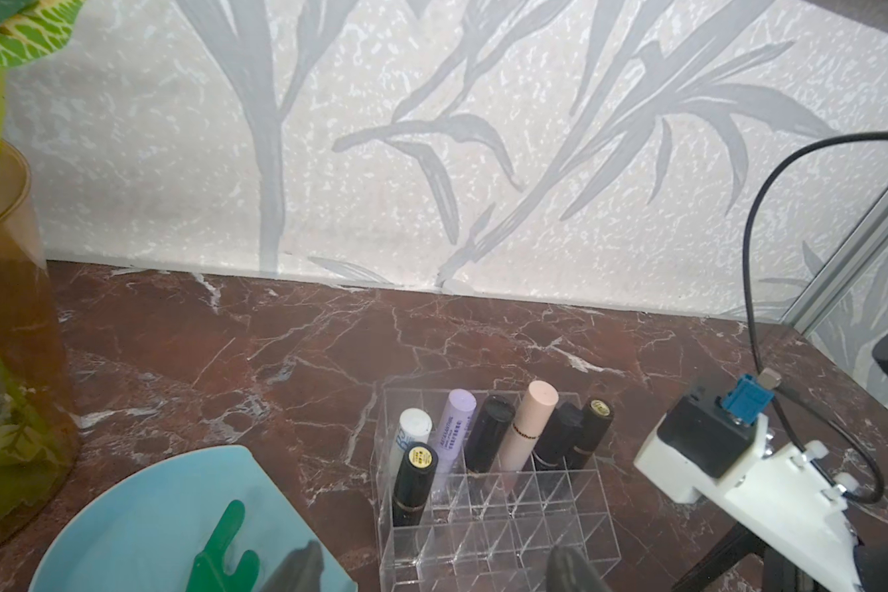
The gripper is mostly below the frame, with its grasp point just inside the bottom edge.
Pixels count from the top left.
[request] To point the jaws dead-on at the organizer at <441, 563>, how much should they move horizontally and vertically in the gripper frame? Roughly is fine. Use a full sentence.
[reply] The alignment correction needed for the organizer at <441, 563> in the tool frame is 1 centimetre to the right and 17 centimetres down.
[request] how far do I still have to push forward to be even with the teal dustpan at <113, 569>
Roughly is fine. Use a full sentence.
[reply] In the gripper's forward direction, the gap from the tips to the teal dustpan at <113, 569> measures 9 centimetres.
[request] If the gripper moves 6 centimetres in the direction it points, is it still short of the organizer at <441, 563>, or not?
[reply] Yes.
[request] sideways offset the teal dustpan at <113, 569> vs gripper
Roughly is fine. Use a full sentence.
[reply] To line the gripper up with the teal dustpan at <113, 569>, it needs to move 17 centimetres to the left.
